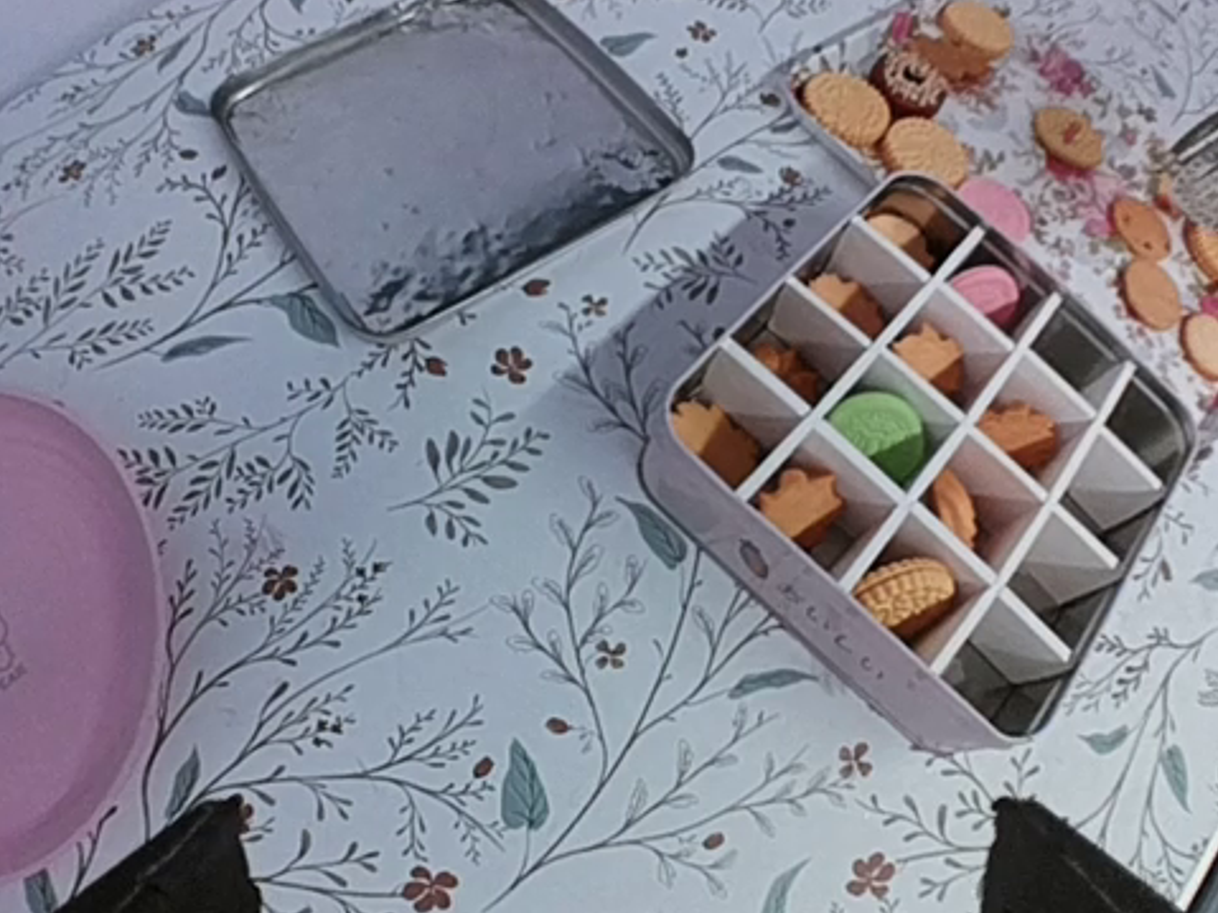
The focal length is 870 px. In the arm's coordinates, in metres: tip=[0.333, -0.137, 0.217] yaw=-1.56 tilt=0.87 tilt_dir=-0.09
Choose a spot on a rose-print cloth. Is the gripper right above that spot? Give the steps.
Rose-print cloth: pixel (563, 802)
Going straight down, the gripper lands at: (544, 809)
Gap right in the picture ≈ 0.007 m
Gap up in the picture ≈ 0.002 m
Picture right, in the arm's axes = (cos(yaw), sin(yaw)) = (cos(-1.56), sin(-1.56)) = (0.011, -1.000)
Picture up, in the arm's axes = (-sin(yaw), cos(yaw)) = (1.000, 0.011)
Move = gap right × picture right + gap up × picture up = 0.007 × (0.011, -1.000) + 0.002 × (1.000, 0.011) = (0.002, -0.007) m
New position = tip + move = (0.333, -0.137) + (0.002, -0.007) = (0.335, -0.144) m
Distance to move = √(0.002² + (-0.007)²) = 0.007 m
Lined up (within 0.02 m)? 0.007 < 0.02, so yes
